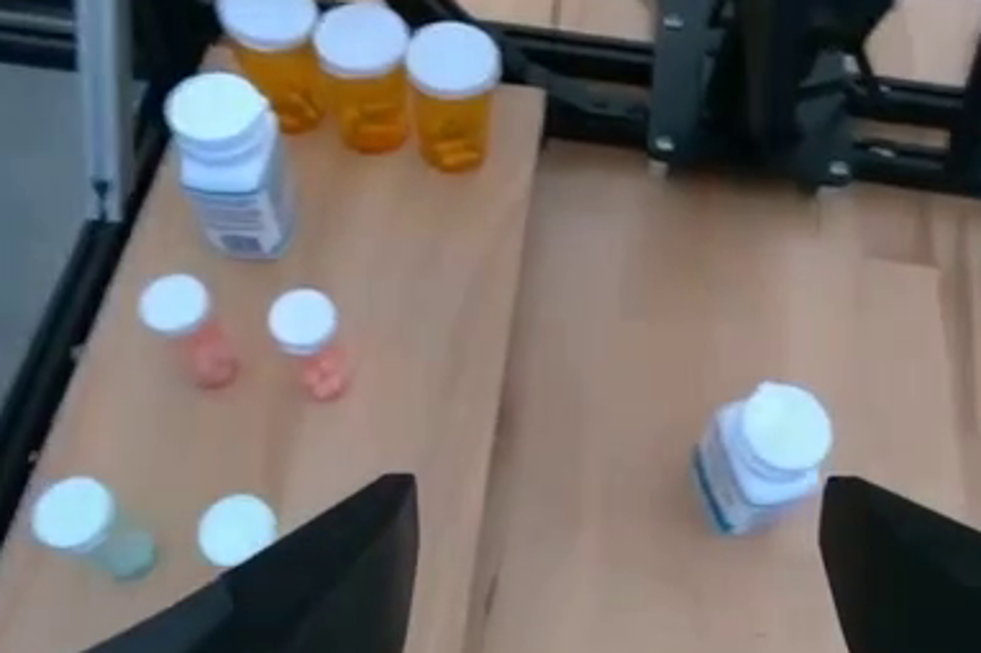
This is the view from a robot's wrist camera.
Question: From the camera's view, a person staring at the white cap @ 362,37 hears 'look at the white bottle @ 764,446'. Which way do they turn, right or left?
Answer: right

Question: Copying the photo's arrangement of the white bottle @ 764,446 and the white cap @ 362,37 onto a shelf, which side would the white bottle @ 764,446 occupy, left or right?
Answer: right

Question: If objects were handed over in order from the top of the image to the bottom, which of the white cap @ 362,37 or the white bottle @ 764,446 would be handed over first?
Answer: the white cap

